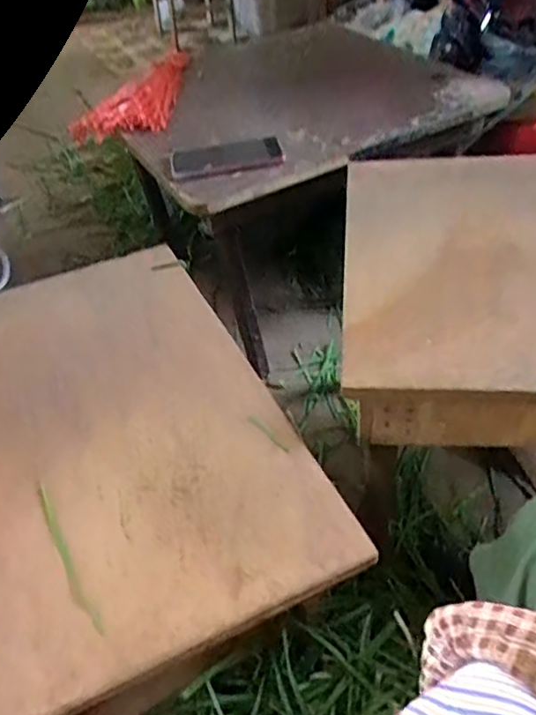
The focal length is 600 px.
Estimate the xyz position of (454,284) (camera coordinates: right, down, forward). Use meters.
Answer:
(0.204, -0.080, 0.658)

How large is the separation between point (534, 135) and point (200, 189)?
83.2 centimetres

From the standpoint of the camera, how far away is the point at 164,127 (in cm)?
101.7

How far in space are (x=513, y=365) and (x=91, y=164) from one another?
1.689 m

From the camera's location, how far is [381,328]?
60.0 centimetres

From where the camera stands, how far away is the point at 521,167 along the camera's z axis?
32.96 inches

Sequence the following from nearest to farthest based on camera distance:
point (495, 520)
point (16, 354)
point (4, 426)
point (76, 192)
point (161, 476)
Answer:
point (161, 476) → point (4, 426) → point (16, 354) → point (495, 520) → point (76, 192)

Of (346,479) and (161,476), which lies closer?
(161,476)

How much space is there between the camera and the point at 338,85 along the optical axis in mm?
1229

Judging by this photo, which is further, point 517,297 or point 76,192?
point 76,192

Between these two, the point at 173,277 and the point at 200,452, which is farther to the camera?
the point at 173,277

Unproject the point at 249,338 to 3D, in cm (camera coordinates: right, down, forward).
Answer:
(-3.4, -3.7, 116.0)

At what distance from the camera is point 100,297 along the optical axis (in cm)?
78.4

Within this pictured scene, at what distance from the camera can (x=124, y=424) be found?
0.614 m

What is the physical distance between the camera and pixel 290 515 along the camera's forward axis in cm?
52.4

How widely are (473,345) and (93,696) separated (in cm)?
44.4

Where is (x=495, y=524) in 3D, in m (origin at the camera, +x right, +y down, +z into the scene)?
(0.360, 0.263, 0.944)

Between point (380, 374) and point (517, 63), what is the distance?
82.0cm

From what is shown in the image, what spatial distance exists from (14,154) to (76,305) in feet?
5.408

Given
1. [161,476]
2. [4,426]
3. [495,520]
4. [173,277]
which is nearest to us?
[161,476]

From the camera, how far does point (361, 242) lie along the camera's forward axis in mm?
710

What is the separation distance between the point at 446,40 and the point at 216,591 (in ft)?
3.436

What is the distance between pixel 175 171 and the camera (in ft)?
2.899
